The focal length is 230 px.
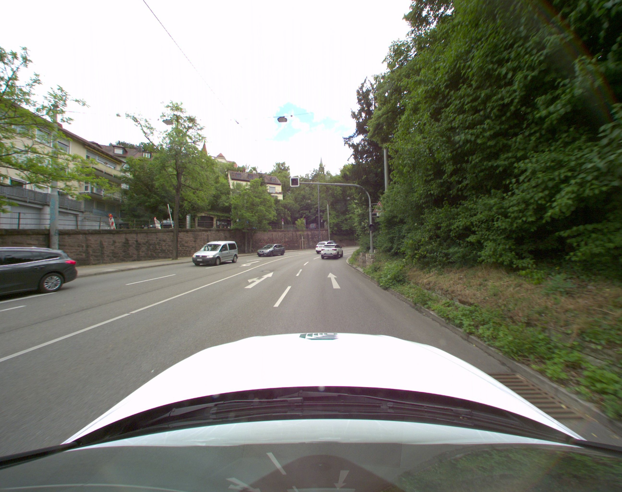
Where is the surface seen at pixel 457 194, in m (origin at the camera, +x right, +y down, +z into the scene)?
(4.16, -1.44, 6.81)

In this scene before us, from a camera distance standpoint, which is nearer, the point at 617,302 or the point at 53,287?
the point at 617,302

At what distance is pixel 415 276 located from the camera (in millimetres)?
7391

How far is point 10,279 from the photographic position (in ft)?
21.6

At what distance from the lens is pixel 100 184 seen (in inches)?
461

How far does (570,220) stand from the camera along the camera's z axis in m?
4.38

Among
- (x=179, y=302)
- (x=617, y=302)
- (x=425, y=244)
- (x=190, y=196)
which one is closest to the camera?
(x=617, y=302)

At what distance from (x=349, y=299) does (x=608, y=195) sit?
5.10m

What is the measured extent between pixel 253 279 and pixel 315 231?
3848 cm

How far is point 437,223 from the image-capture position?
6.94 metres

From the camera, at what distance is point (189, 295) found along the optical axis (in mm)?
7343

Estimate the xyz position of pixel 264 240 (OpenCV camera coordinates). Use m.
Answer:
(-8.39, -0.68, 38.64)

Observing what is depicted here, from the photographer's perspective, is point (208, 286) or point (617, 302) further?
point (208, 286)

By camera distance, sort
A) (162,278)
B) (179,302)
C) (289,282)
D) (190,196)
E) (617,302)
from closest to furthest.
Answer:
(617,302), (179,302), (289,282), (162,278), (190,196)

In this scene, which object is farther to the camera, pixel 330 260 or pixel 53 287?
pixel 330 260

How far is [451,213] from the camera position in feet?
20.3

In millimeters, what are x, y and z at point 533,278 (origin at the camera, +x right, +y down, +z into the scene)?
(3810, 584, 4074)

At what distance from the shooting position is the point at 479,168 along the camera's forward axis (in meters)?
4.91

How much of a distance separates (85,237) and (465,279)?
21.5 m

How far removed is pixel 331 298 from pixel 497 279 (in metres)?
3.93

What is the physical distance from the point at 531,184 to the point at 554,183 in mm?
323

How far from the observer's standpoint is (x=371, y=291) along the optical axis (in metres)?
7.92

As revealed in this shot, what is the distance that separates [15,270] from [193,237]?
20.3 m
